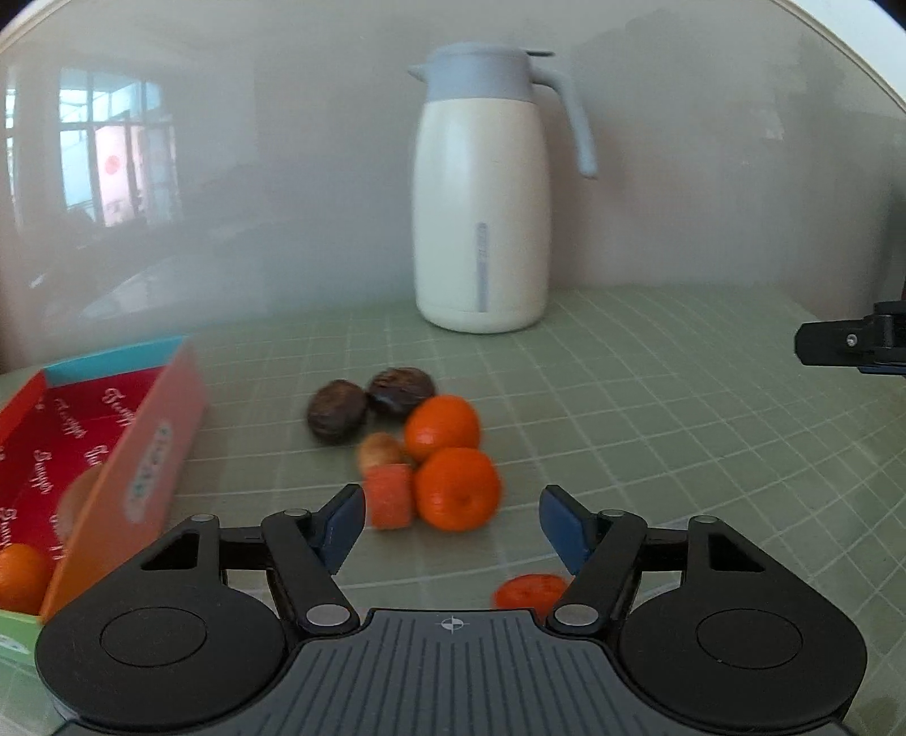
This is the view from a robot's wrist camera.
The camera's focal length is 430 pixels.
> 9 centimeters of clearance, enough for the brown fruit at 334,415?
yes
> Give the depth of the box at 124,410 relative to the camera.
around 27.5 centimeters
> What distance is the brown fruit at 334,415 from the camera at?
around 24.2 centimeters
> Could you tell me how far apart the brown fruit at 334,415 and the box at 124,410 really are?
around 20.7 centimeters
